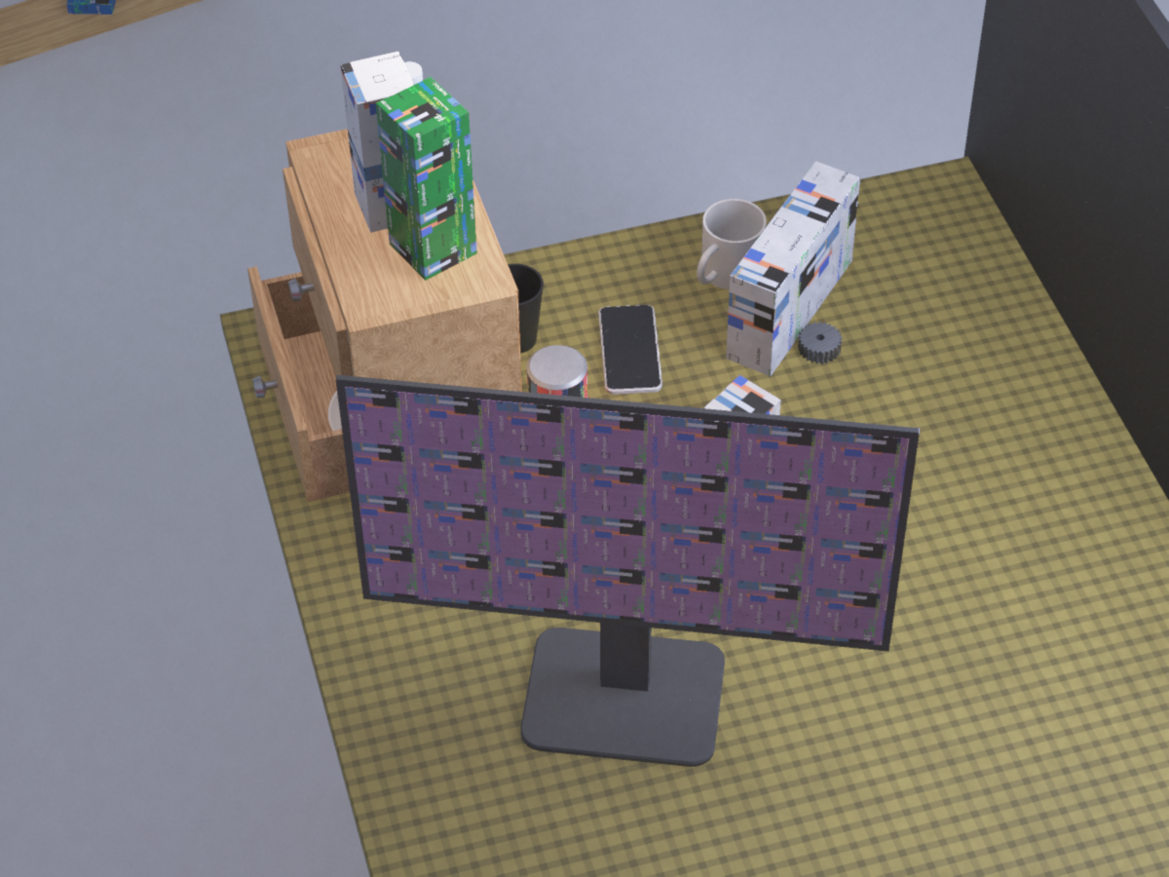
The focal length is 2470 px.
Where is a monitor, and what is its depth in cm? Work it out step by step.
Pixel: (626, 541)
Opposite edges: (357, 556), (895, 605)
Apparent size = sqrt((895 - 357)^2 + (605 - 556)^2) = 540 px
True size ≈ 58.1 cm
Distance = focal length * true size / apparent size = 2470 * 58.1 / 540 = 265.8 cm
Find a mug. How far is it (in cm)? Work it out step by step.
Pixel: (728, 239)
Opposite edges: (725, 287), (737, 199)
Apparent size = sqrt((737 - 725)^2 + (287 - 199)^2) = 89 px
True size ≈ 11.8 cm
Distance = focal length * true size / apparent size = 2470 * 11.8 / 89 = 327.5 cm
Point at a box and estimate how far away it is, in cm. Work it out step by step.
Pixel: (791, 268)
Opposite edges: (727, 358), (855, 176)
Apparent size = sqrt((855 - 727)^2 + (358 - 176)^2) = 223 px
True size ≈ 28.6 cm
Distance = focal length * true size / apparent size = 2470 * 28.6 / 223 = 316.8 cm
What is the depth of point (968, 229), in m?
3.32
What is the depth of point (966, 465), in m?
3.05
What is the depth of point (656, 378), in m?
3.14
